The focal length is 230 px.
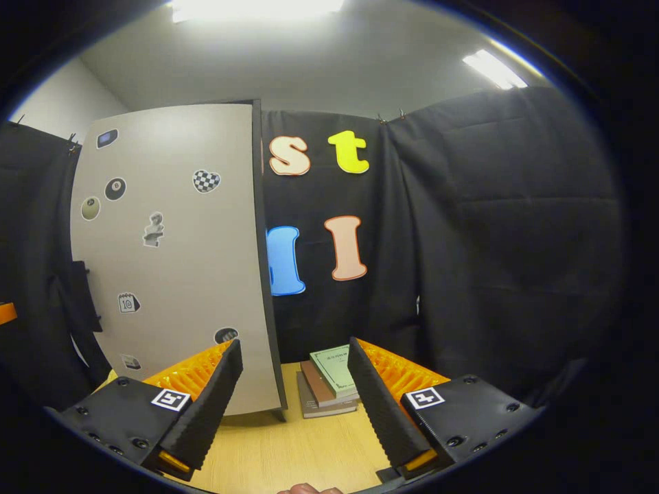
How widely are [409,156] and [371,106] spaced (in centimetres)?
45.0

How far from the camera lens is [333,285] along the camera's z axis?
2.757 ft

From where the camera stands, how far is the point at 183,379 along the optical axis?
71 millimetres

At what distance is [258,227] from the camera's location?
30.3 centimetres

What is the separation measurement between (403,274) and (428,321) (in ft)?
0.82

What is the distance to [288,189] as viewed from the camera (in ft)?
2.64

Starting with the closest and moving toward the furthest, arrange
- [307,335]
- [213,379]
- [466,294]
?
[213,379] → [466,294] → [307,335]

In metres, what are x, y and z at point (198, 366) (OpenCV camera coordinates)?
(-0.070, 0.077, 0.088)

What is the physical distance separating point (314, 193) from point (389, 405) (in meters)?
0.84

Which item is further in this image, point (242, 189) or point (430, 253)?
point (430, 253)

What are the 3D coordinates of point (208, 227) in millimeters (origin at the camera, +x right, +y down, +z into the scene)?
(-167, -32, 269)

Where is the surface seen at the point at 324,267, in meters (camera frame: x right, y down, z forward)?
(-0.019, 0.091, 0.832)

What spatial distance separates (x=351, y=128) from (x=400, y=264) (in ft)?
2.52

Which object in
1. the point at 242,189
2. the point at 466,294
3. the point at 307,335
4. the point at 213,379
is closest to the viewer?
the point at 213,379

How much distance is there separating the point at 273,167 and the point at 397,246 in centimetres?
62.3

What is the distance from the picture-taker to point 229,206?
0.28 m

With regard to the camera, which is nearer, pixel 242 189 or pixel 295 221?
pixel 242 189

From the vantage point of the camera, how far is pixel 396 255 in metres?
0.89

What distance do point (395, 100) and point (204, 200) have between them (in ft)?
3.84

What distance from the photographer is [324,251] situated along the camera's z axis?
837 mm

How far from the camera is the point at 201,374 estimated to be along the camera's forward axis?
8.2cm

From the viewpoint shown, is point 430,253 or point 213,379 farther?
point 430,253

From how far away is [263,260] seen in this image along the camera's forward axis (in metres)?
0.31
